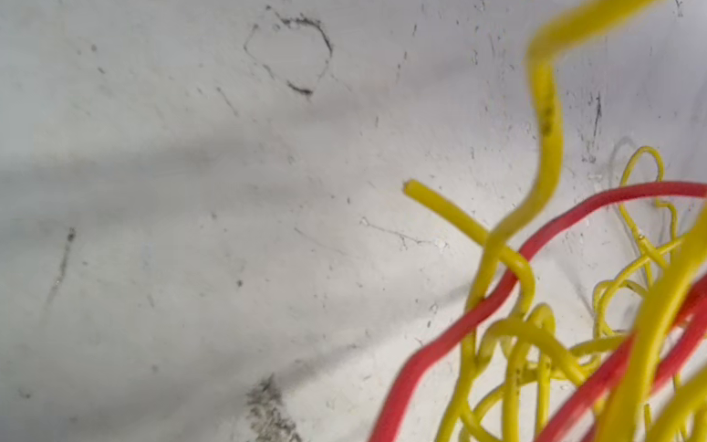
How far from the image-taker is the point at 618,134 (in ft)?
0.856

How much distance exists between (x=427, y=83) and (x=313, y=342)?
0.084 m

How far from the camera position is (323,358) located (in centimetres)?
15.3

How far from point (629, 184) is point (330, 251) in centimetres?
15.2

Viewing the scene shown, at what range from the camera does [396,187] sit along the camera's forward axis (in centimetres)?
17.6

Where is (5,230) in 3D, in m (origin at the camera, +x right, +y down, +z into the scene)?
(-0.057, 0.002, 0.122)

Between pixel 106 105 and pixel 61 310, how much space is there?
38mm

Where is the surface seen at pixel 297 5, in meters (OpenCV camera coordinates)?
(-0.012, -0.050, 0.168)

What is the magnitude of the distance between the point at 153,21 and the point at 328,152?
0.149 ft

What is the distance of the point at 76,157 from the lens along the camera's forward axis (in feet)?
0.431

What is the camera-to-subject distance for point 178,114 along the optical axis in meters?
0.145

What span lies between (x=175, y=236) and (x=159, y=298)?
12 millimetres

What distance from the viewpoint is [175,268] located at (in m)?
0.138

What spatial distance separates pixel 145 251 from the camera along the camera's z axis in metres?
0.135

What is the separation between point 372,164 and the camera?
0.567 feet

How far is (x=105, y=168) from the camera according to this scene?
0.134 meters

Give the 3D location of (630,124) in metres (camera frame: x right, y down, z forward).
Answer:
(0.129, -0.042, 0.270)
